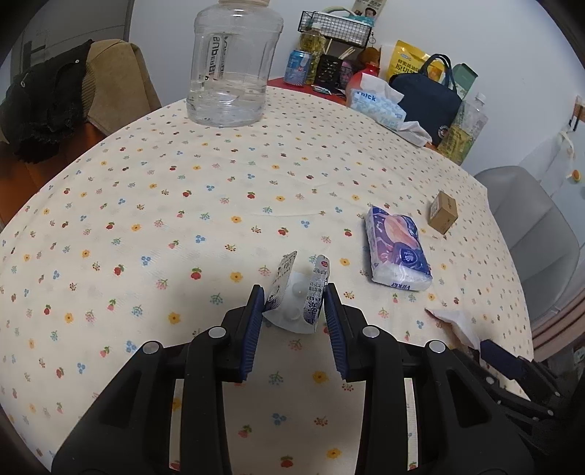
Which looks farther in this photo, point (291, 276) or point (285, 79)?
point (285, 79)

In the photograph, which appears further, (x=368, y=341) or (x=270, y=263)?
(x=270, y=263)

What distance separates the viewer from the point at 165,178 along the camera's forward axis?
184 mm

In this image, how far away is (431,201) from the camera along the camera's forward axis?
27.5 centimetres

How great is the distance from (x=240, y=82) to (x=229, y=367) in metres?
0.305

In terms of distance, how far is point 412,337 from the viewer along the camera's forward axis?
0.136m

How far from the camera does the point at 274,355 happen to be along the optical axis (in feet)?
0.365

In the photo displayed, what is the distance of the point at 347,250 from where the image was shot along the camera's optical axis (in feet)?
0.582

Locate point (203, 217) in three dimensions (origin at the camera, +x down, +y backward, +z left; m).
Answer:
(-0.012, -0.164, 0.068)

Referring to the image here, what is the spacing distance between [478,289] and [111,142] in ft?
1.562

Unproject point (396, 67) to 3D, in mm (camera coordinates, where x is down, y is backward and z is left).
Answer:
(-569, -549, -354)

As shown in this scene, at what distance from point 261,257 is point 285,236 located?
27mm

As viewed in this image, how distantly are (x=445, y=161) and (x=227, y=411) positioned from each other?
602 millimetres

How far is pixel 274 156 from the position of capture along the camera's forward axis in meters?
0.246

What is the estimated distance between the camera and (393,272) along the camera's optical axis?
151 mm

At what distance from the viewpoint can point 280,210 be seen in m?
0.189

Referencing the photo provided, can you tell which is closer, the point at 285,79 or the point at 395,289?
the point at 395,289
